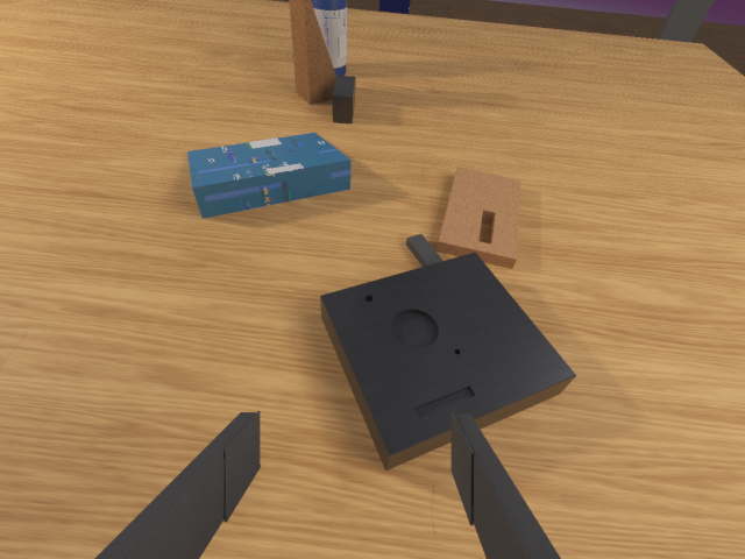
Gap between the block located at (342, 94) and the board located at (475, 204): 6.6 in
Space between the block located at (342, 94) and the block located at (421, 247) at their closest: 9.4 in
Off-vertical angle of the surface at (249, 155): 74 degrees
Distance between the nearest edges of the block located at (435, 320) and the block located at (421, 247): 0.6 in
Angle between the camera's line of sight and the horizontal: 48 degrees
